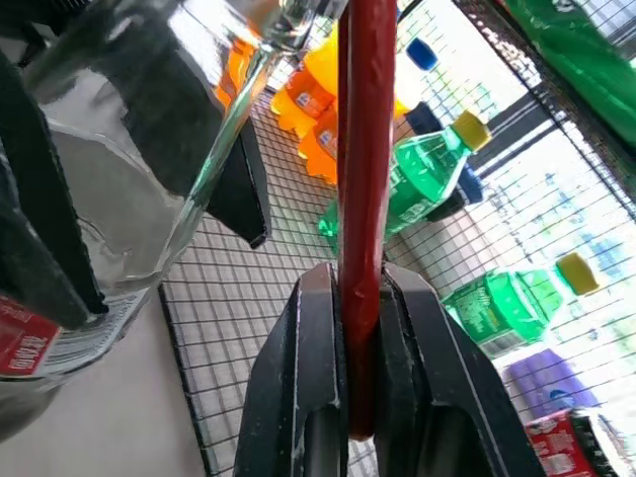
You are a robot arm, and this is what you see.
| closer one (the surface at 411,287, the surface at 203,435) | the surface at 411,287 |
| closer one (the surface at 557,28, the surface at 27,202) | the surface at 27,202 |
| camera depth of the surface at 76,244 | 6.4 centimetres |
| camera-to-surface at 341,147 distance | 6.9 centimetres |
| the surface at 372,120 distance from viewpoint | 6.2 centimetres |
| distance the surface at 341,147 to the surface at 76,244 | 4.7 centimetres |
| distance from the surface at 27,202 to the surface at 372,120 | 5.3 centimetres |
